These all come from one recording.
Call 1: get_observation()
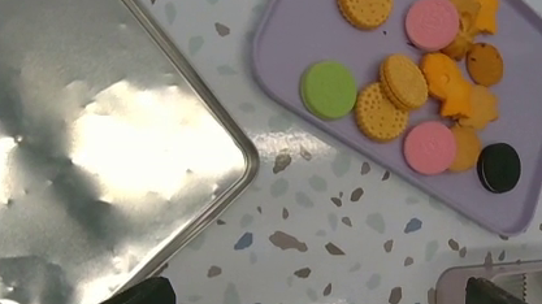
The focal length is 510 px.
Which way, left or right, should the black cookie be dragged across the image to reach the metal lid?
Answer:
Left.
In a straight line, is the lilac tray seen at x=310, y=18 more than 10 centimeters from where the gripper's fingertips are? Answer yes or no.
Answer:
Yes.
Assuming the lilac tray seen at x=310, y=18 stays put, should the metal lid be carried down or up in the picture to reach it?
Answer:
Up.
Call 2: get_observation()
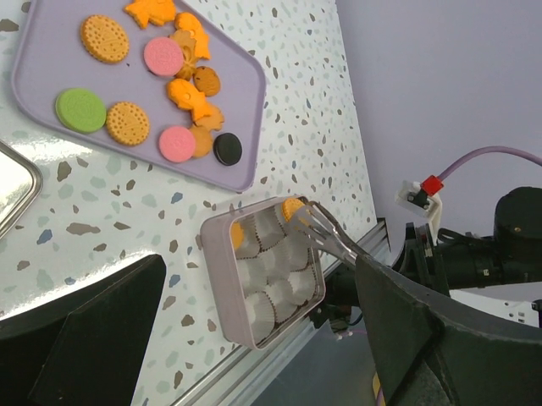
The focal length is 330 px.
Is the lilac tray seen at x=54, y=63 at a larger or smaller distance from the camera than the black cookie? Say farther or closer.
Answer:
Closer.
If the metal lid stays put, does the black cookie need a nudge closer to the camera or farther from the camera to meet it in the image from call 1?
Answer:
Closer.
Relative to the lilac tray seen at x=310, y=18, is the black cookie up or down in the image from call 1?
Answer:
Down.
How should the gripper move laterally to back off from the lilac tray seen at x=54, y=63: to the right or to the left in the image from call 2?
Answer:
Right.
